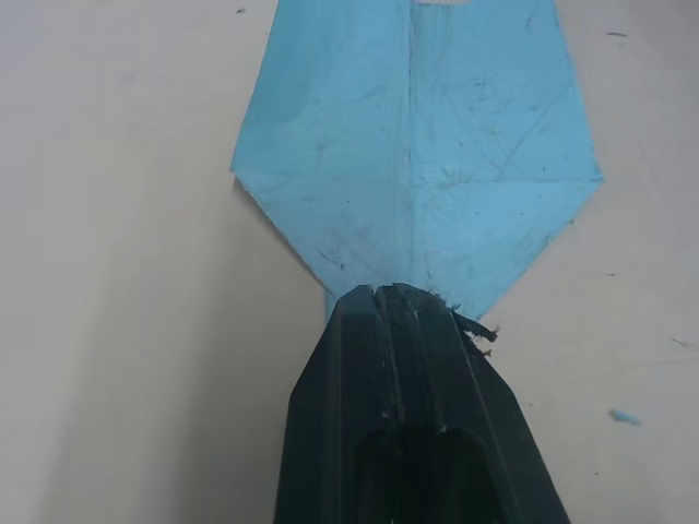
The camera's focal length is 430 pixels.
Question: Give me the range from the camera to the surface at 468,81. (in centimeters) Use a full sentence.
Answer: From where the picture was taken, the surface at 468,81 is about 12.1 centimetres away.

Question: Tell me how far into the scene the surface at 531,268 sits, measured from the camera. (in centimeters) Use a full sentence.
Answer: The distance from the camera to the surface at 531,268 is 10.3 centimetres.

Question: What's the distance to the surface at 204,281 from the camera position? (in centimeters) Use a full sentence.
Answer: The estimated depth of the surface at 204,281 from the camera is 10.8 centimetres.

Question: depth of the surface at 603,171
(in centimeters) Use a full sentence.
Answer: In this image, the depth of the surface at 603,171 is roughly 11.9 centimetres.

